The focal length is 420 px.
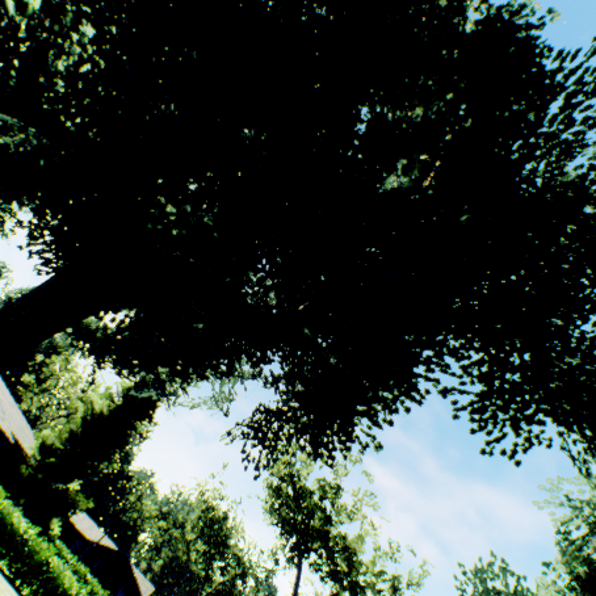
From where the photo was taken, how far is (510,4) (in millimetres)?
15332

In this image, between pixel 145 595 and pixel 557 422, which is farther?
pixel 145 595

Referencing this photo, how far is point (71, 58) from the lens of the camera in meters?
13.8

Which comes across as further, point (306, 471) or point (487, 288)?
point (306, 471)

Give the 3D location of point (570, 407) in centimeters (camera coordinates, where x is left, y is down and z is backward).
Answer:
(-729, 292, -1219)

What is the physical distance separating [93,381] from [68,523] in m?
64.3

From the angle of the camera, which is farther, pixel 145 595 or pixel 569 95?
pixel 145 595

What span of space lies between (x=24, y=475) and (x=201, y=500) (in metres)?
33.0

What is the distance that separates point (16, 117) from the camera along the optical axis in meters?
10.9

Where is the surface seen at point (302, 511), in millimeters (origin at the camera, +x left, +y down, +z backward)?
(-186, 18591, -38075)

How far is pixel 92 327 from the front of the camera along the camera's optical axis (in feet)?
68.1

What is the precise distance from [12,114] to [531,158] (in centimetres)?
1568

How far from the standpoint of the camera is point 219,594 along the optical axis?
57476 millimetres

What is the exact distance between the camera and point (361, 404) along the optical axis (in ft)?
56.1

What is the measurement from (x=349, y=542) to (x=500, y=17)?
111ft

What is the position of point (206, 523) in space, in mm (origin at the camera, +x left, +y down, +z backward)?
(13605, 32625, -62177)

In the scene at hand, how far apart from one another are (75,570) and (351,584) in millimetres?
26167

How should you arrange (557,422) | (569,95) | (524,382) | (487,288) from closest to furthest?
1. (569,95)
2. (557,422)
3. (524,382)
4. (487,288)

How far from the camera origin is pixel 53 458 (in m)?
35.1

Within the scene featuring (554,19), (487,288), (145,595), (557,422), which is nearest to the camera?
(557,422)

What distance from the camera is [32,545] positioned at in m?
20.7

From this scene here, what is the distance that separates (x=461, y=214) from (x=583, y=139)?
4891 millimetres

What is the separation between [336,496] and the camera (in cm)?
3364
